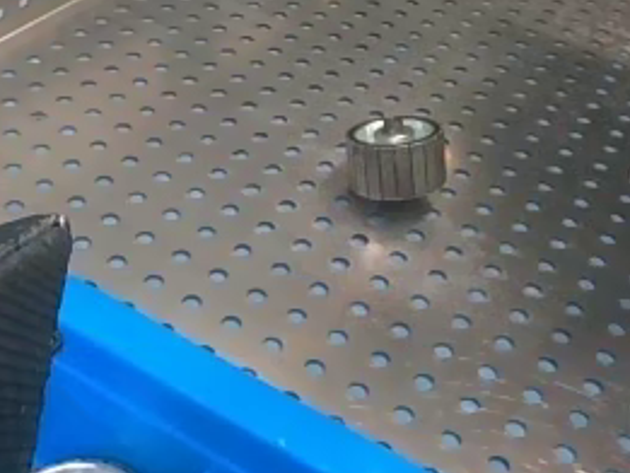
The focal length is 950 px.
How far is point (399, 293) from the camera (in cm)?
30.8
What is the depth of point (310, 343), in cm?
28.6
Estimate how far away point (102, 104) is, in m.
0.372
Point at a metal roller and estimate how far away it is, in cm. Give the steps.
Pixel: (397, 160)
Endpoints: (348, 159), (445, 159)
Span in the image = 445 − 348 = 97 px
True span ≈ 3.5 cm
Distance = focal length × true span ÷ span in the image = 950 × 3.5 ÷ 97 = 34.3 cm
